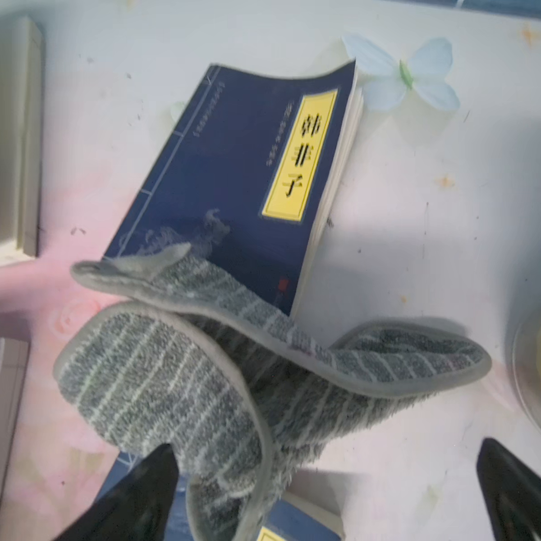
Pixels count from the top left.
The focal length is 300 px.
Going from the grey cloth at (190, 367) to the yellow label at (298, 166), what are the camera-frame left/right, up/down and forward/back distances? Roughly is fine. -> 2 in right, then 4 in up, then 3 in forward
versus the grey cloth at (190, 367), is the dark blue book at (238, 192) farther or closer in camera depth? -> farther
Is the dark blue book located up or down from the grey cloth at (190, 367), as seen in the picture? -> up
Say the dark blue book slides left. Does it end up farther from the gripper? Reply YES or NO. -> YES
